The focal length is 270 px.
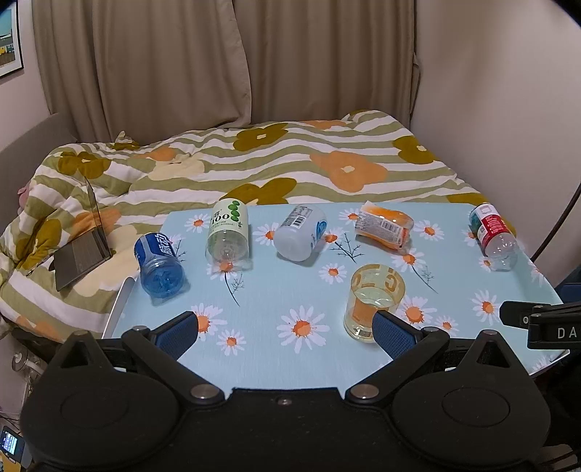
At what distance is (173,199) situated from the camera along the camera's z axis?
87.3 cm

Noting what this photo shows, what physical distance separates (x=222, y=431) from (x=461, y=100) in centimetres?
135.5

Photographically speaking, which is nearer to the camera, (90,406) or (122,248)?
(90,406)

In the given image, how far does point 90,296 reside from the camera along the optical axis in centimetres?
58.9

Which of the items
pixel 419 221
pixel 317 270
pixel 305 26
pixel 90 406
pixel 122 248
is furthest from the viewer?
pixel 305 26

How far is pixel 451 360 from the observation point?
84mm

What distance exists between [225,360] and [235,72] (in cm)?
128.6

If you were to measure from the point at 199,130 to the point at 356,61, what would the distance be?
38.71 inches

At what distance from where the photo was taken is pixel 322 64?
3.990 feet

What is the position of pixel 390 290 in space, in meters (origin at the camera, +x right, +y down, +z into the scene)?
(0.114, 0.043, 0.278)

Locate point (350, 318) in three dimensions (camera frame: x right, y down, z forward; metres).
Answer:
(0.073, 0.075, 0.290)

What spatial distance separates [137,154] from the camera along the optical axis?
113.8 cm

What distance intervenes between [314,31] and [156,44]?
2.751ft

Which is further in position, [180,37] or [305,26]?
[305,26]

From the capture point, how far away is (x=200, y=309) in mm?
344

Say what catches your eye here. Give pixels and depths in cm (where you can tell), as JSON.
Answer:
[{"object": "daisy-print table", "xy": [275, 290], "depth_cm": 36.3}, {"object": "clear yellow cup", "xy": [373, 301]}, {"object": "laptop", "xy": [82, 250], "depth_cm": 70.4}, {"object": "floral quilt", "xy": [290, 163], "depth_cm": 90.7}]

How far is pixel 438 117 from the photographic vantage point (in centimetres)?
108.1

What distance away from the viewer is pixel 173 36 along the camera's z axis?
38.24 inches
